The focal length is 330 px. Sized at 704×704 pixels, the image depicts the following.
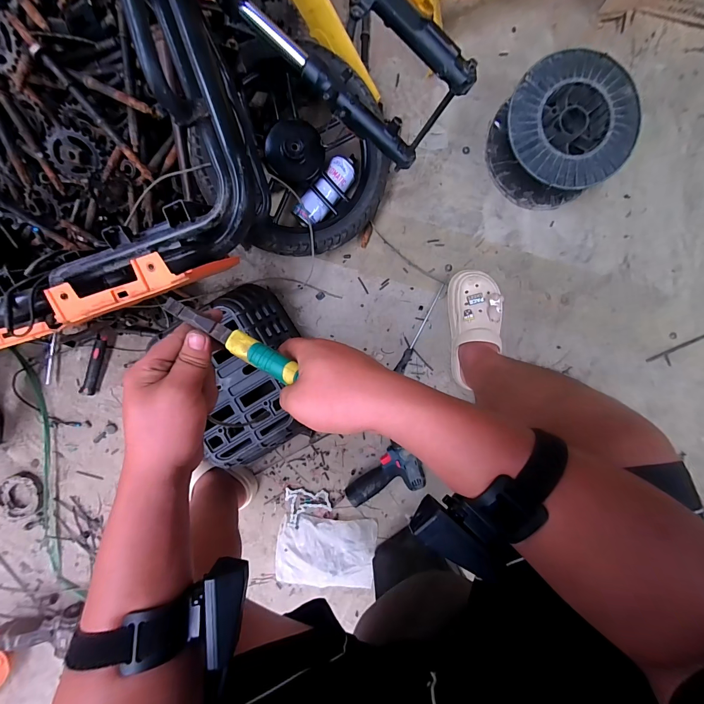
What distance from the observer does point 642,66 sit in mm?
789

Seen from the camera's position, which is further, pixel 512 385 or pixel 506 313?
pixel 506 313

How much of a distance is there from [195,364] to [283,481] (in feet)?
2.110

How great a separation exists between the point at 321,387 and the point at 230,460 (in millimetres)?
438

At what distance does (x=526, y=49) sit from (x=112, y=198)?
0.990m

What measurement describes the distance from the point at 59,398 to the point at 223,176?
2.556ft

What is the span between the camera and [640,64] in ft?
2.582

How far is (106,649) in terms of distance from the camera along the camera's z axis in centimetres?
23.2

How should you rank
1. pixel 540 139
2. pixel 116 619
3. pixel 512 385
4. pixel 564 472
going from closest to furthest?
pixel 564 472
pixel 116 619
pixel 512 385
pixel 540 139

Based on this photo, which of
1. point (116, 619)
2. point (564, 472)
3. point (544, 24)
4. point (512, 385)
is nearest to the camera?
point (564, 472)

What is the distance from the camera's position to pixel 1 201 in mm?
707

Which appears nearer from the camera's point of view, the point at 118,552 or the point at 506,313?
the point at 118,552

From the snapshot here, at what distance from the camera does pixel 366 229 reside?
0.777 meters

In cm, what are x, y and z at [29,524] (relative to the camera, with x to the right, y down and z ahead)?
(-81.7, 43.7, 83.1)

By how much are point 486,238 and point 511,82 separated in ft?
1.166

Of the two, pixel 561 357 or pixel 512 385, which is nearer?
pixel 512 385

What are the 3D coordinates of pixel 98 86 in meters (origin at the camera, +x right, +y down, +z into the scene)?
(-0.458, -0.480, 0.594)

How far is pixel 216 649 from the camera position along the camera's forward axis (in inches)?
10.28

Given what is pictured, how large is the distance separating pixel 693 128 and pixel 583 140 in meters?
0.350

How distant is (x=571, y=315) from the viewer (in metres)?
0.834

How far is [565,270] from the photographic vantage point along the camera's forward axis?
0.821 m

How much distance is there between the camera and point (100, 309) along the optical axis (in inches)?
19.15

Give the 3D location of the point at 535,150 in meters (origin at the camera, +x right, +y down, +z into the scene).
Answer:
(0.376, -0.415, 0.676)
